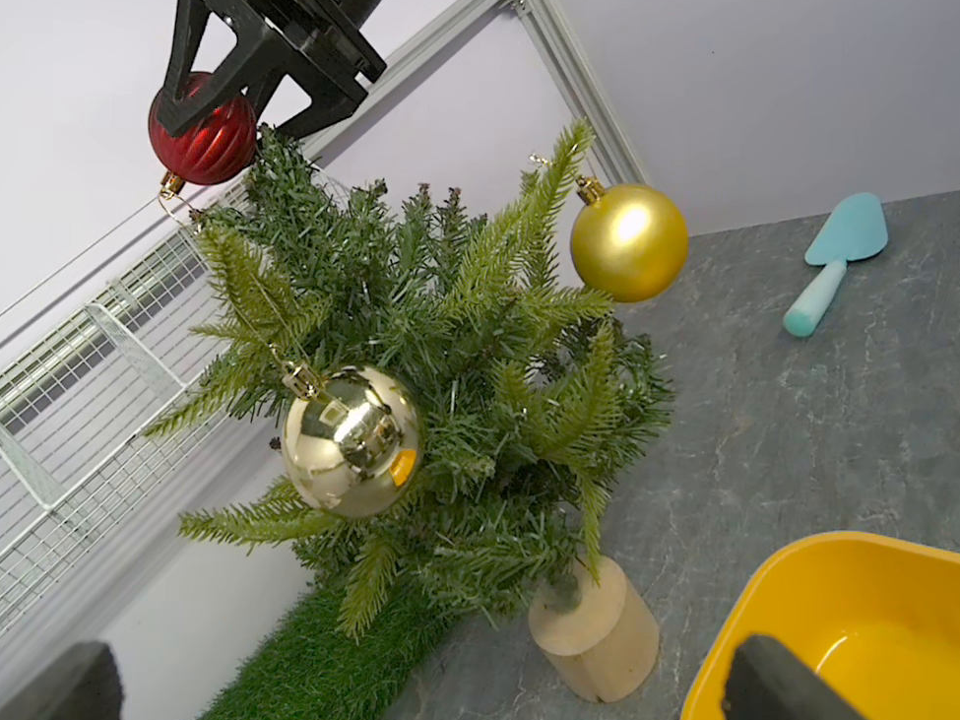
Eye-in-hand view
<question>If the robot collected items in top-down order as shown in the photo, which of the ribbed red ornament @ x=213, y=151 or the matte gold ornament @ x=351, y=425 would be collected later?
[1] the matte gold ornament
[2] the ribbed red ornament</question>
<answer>[1]</answer>
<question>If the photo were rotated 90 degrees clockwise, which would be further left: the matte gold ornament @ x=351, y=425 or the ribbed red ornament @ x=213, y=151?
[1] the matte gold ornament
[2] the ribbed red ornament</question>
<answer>[1]</answer>
